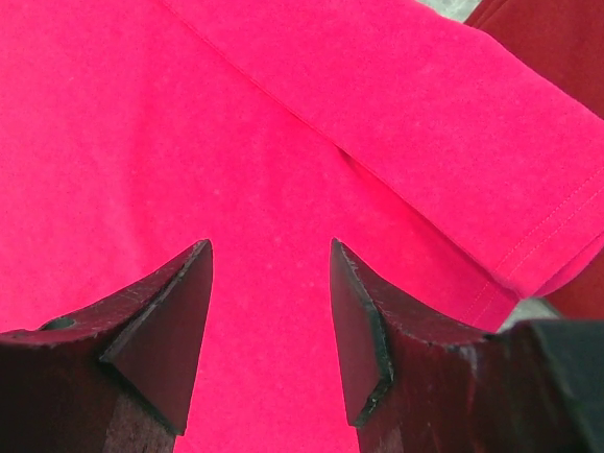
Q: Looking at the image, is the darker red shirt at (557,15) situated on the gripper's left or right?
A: Right, judging by the image.
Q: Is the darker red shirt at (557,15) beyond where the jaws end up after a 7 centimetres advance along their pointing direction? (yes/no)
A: Yes
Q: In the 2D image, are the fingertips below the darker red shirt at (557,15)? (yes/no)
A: Yes.
